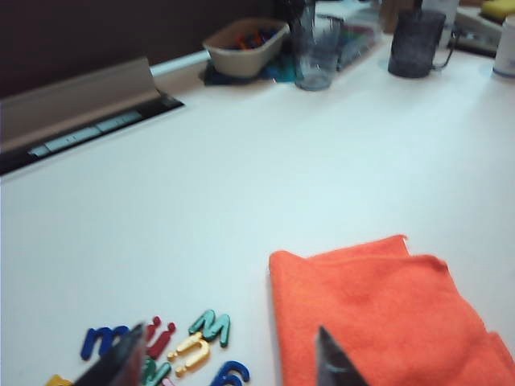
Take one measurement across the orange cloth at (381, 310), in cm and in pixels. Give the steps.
Physical size: about 14.9 cm
Edge pixels: (274, 310), (474, 310)
Size in pixels = 474 - 274 = 200 px
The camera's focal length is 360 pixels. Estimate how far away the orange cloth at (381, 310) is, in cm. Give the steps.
Distance = focal length * physical size / size in pixels = 360 * 14.9 / 200 = 26.8 cm
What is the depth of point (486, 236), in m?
0.352
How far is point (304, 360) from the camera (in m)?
0.247
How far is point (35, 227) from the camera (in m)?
0.374
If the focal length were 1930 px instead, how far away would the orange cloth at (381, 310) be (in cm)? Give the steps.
Distance = focal length * physical size / size in pixels = 1930 * 14.9 / 200 = 143.8 cm
